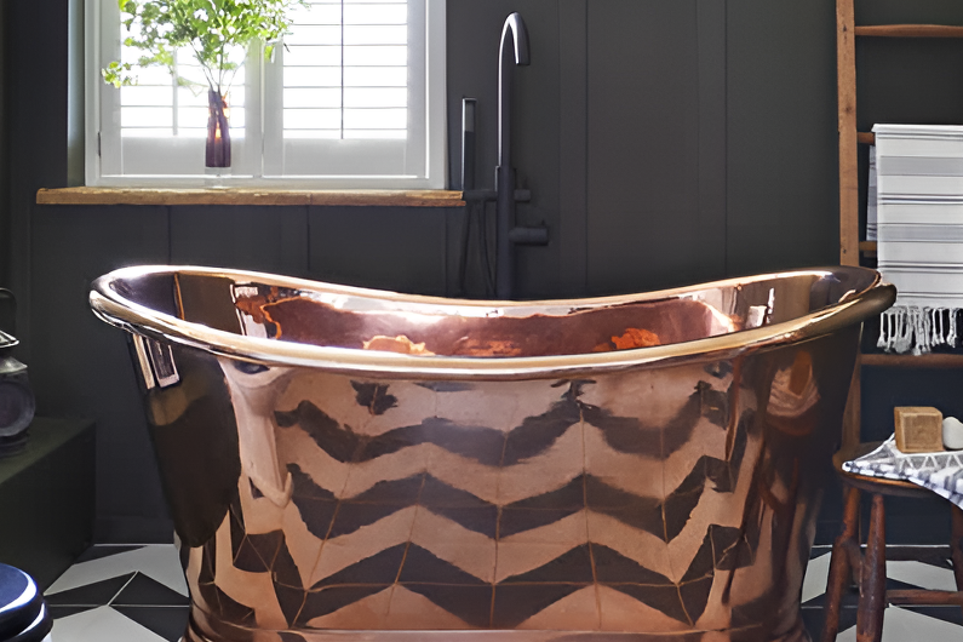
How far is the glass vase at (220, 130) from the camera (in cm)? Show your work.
Edges: (217, 91), (217, 171)
Actual span ≈ 22.3 cm
Span in pixels = 171 - 91 = 80 px
Focal length ≈ 1110 px
Depth = focal length * actual span / span in pixels = 1110 * 22.3 / 80 = 309.4 cm
